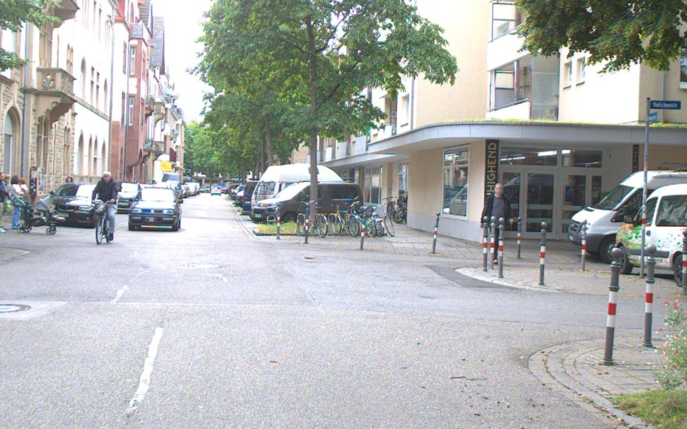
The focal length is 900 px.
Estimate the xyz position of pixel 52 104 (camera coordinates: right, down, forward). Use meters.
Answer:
(-10.86, -3.90, 33.41)

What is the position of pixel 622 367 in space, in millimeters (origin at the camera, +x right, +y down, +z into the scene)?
(2446, 1282, 8014)

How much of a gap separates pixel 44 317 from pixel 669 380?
22.2 feet

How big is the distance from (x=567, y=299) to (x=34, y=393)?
8961mm

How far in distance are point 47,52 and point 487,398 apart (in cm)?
3227

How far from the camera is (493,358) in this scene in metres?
8.30

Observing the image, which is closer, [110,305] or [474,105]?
[110,305]

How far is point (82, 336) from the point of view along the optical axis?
8777 mm

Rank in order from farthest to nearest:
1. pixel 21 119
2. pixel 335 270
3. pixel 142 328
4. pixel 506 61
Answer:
pixel 506 61, pixel 21 119, pixel 335 270, pixel 142 328

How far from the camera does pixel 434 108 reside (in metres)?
42.4

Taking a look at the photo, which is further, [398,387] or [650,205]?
[650,205]

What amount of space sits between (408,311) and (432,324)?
3.76 feet

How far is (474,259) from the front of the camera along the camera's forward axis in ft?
71.0

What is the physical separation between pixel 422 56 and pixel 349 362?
23287 mm

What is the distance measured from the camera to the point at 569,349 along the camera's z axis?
926 cm

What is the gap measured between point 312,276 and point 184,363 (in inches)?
298

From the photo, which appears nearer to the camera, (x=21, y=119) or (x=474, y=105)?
(x=21, y=119)

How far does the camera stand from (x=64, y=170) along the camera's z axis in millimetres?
41568

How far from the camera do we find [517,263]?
807 inches

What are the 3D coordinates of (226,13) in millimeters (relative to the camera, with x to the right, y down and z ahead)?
(-3969, -6516, 30345)

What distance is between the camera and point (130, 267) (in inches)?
609

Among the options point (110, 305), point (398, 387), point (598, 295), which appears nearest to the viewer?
point (398, 387)

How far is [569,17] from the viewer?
17540 millimetres
